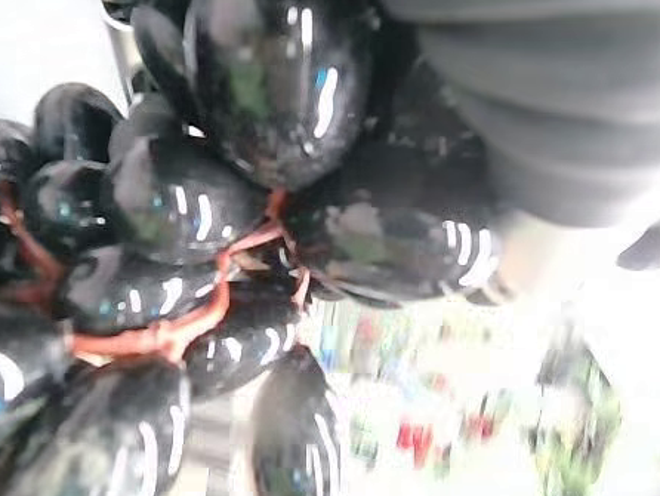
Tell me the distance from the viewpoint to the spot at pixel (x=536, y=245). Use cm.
Approx. 6.9 centimetres
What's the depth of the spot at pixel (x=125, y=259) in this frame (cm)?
Approx. 6.9 centimetres
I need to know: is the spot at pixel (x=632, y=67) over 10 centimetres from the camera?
Nope
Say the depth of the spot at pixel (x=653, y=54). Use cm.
Approx. 4.7 centimetres
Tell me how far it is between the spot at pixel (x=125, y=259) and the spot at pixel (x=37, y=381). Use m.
Approx. 0.021 metres
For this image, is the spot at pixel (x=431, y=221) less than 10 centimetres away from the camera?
Yep
